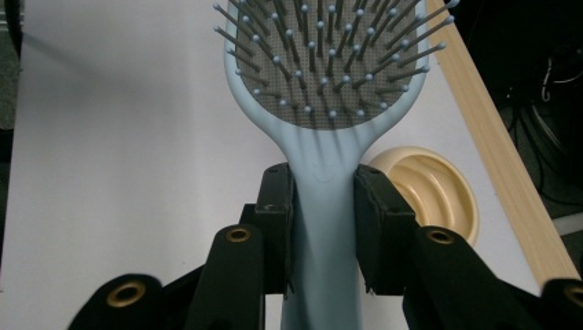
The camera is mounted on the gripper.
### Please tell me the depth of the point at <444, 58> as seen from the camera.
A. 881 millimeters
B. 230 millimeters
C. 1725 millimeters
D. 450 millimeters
D

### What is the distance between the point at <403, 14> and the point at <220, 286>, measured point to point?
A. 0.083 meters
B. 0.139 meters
A

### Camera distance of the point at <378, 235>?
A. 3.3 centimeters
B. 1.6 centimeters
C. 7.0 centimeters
C

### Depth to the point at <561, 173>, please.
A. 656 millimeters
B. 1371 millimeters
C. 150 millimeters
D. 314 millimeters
B

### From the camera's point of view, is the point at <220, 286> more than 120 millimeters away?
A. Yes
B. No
B

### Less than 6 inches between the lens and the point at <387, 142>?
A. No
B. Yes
A

